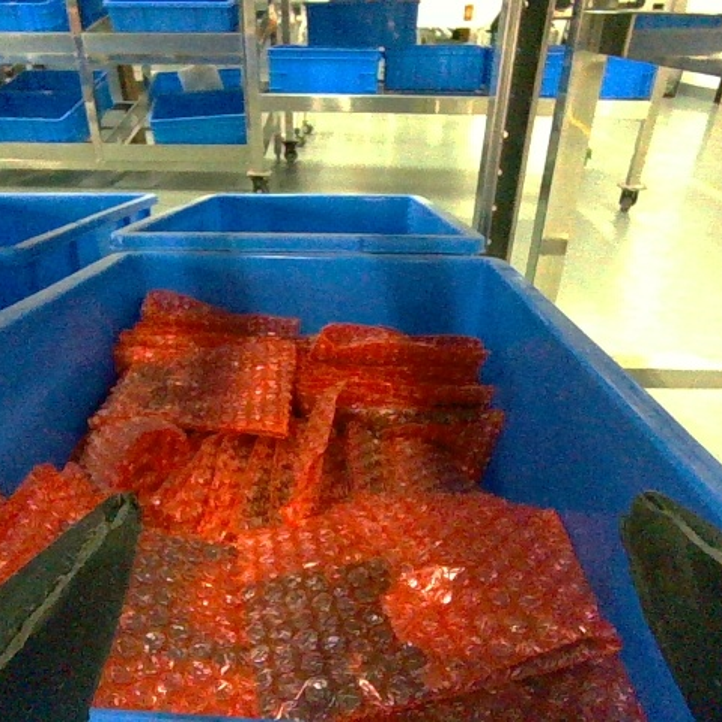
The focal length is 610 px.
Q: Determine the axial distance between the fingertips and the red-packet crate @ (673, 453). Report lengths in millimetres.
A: Still 98 mm.
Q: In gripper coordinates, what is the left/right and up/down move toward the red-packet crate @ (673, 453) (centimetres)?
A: Move 11.6 cm right and 6.2 cm down.
